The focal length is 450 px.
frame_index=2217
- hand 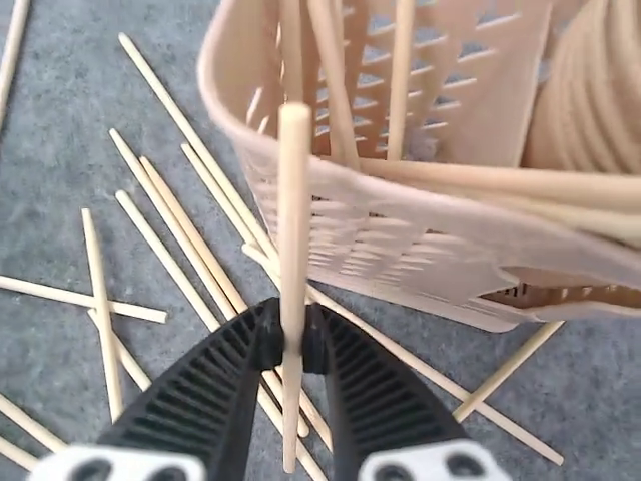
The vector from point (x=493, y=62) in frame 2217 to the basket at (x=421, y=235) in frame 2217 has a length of 2.6 inches.
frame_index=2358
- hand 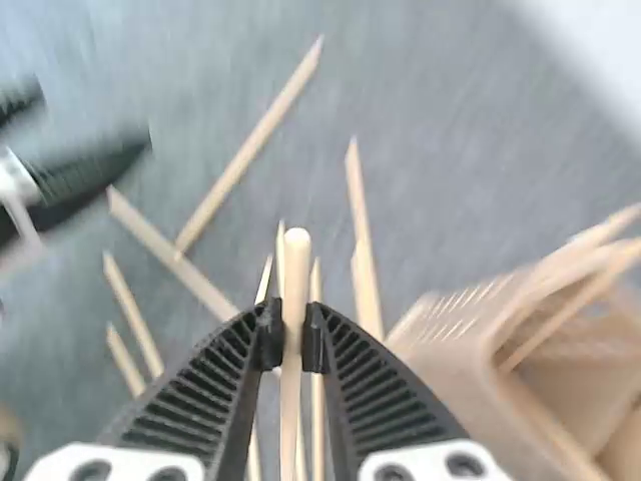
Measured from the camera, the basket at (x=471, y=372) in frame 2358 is 7.1 inches away.
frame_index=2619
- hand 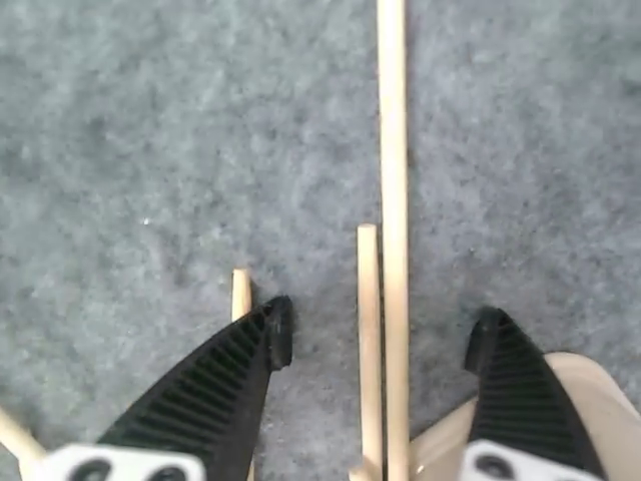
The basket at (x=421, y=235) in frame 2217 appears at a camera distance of 4.8 inches.
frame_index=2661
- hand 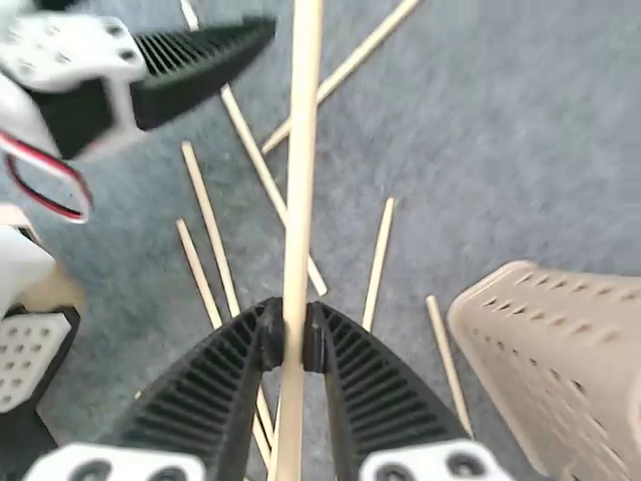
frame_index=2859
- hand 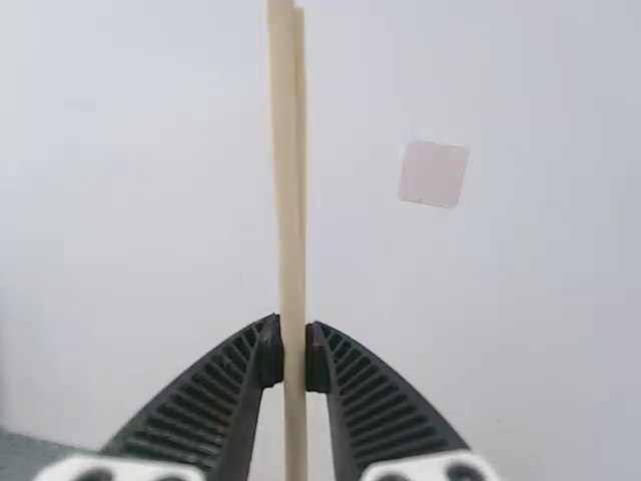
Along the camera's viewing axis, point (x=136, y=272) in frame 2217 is 9.4 inches out.
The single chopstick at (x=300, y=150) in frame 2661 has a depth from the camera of 4.9 inches.
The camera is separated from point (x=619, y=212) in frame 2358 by 15.0 inches.
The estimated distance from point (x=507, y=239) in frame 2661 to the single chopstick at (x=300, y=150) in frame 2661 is 8.8 inches.
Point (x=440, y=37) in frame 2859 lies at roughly 15.8 inches from the camera.
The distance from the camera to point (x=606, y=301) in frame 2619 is 4.9 inches.
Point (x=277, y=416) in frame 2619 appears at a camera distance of 5.0 inches.
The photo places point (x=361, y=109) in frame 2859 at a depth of 16.7 inches.
